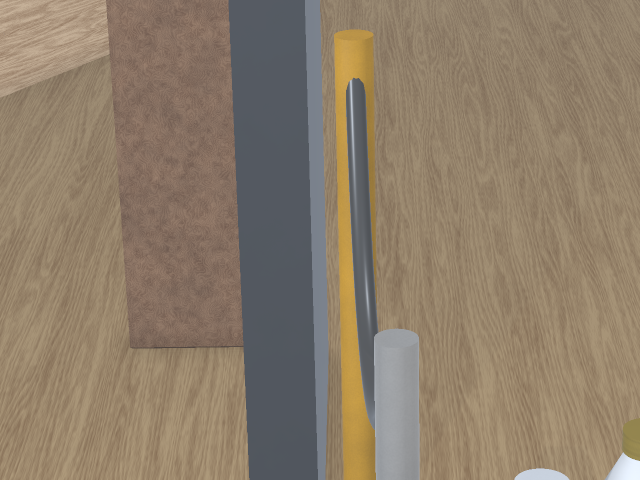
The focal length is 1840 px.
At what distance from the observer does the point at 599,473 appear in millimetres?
2663

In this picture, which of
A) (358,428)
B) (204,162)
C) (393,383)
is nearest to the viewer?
(393,383)

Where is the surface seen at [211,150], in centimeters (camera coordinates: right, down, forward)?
(-17.3, -14.3, 294.5)

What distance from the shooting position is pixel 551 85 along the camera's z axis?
14.311 feet

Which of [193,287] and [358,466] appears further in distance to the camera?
[193,287]

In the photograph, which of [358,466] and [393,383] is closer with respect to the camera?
[393,383]

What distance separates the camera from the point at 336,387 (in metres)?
2.94

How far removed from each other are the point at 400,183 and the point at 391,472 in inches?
122.53

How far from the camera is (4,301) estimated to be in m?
3.28

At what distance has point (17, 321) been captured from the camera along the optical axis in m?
3.20

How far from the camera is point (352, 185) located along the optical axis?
880mm

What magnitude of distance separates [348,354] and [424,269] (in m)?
2.44

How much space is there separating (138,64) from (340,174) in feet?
6.65

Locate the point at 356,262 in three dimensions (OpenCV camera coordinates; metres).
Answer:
(0.017, 0.011, 0.871)

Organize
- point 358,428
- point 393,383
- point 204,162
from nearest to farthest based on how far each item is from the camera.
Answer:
point 393,383 → point 358,428 → point 204,162

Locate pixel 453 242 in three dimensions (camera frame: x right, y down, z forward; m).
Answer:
(0.252, 0.005, 3.481)

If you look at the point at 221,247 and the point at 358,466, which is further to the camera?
the point at 221,247

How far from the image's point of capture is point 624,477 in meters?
1.07

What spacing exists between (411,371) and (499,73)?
3.85m

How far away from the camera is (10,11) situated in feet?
14.26

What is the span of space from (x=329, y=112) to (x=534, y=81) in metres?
0.53

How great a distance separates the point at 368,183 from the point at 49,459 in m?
1.94

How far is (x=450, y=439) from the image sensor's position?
276.8 cm
